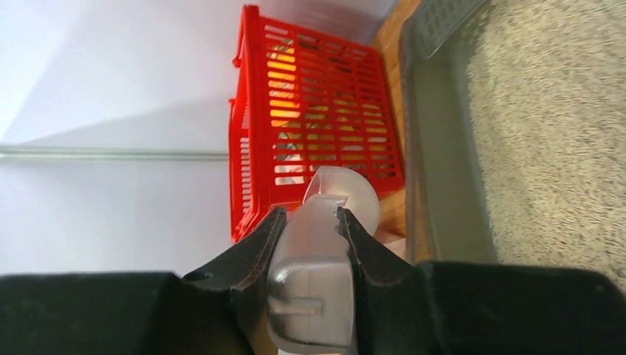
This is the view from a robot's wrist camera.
the spot at x=258, y=126/the spot at x=580, y=238 farther from lens: spot at x=258, y=126
the spot at x=317, y=36/the spot at x=573, y=220 farther from lens: spot at x=317, y=36
the spot at x=85, y=76/the spot at x=412, y=223 farther from lens: spot at x=85, y=76
the spot at x=235, y=262 z distance from camera (inches): 3.2
straight-line distance the spot at x=580, y=238 to the spot at x=235, y=262 (inches): 11.5
the spot at x=317, y=36 / the spot at x=258, y=126 distance (inches): 7.9
